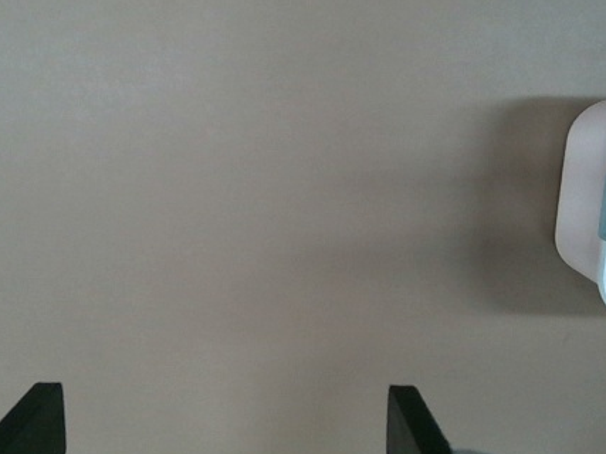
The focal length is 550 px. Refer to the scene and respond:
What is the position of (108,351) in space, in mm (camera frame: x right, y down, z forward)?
(-239, 152, 663)

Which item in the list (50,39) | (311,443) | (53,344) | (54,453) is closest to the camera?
(54,453)

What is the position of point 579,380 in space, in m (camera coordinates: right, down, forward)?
(0.341, 0.190, 0.714)

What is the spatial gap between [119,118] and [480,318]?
0.489 metres

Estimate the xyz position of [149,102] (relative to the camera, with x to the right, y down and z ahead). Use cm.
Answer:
(-17.4, -14.1, 60.6)

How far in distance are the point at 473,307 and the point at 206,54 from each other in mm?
433

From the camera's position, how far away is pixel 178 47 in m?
0.596

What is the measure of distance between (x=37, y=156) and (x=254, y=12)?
0.297 m

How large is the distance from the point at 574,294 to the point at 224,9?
53.0 centimetres

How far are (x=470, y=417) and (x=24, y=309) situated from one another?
1.863ft

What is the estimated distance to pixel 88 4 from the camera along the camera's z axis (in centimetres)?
57.9

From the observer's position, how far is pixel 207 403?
687 millimetres

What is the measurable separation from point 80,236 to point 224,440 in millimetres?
314

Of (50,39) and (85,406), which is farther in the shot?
(85,406)

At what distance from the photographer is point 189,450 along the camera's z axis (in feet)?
2.290

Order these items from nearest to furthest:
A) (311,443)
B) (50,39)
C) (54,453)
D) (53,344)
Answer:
(54,453) < (50,39) < (53,344) < (311,443)

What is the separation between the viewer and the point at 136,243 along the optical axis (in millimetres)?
638

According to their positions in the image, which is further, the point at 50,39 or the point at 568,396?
the point at 568,396

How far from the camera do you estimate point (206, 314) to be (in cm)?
66.2

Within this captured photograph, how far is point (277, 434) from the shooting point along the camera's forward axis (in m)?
0.702

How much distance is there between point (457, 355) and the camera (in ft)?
2.282

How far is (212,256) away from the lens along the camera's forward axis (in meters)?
0.648

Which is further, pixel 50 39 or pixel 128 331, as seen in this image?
pixel 128 331
